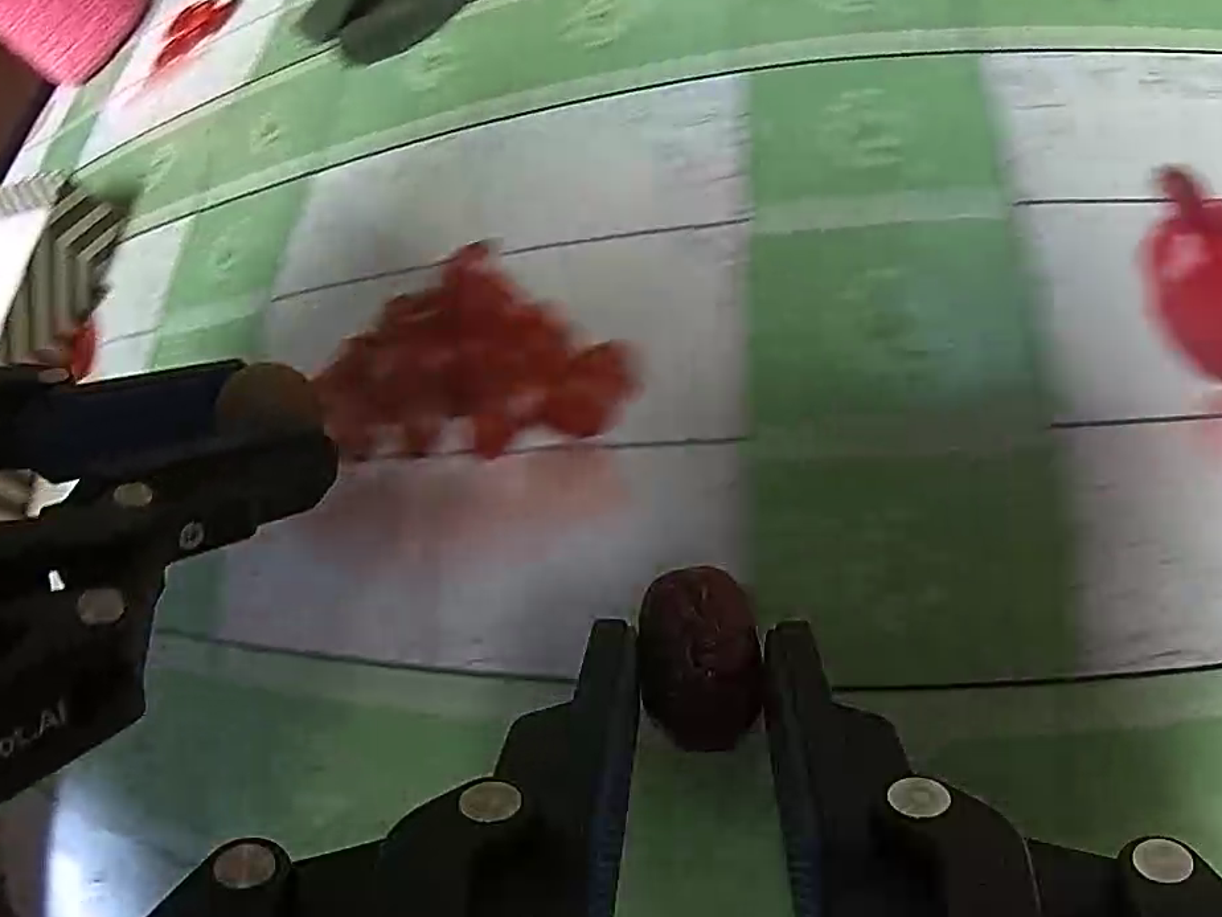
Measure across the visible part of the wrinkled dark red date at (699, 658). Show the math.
Physical size: about 2.9 cm
Edge pixels: (694, 567), (706, 752)
Size in the image = sqrt((706 - 694)^2 + (752 - 567)^2) = 185 px
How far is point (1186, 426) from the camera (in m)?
0.131
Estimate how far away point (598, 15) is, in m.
0.209
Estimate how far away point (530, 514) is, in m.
0.162
